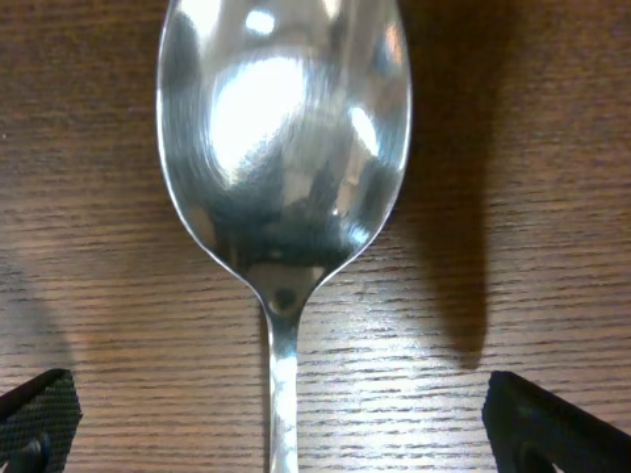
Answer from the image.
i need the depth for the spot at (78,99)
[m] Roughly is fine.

0.07

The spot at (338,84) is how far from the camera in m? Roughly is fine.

0.07

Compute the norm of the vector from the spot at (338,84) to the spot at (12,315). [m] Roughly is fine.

0.09

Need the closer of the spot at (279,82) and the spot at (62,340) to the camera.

spot at (279,82)

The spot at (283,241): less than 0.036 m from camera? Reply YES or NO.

NO

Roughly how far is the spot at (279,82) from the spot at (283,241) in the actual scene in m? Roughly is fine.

0.03

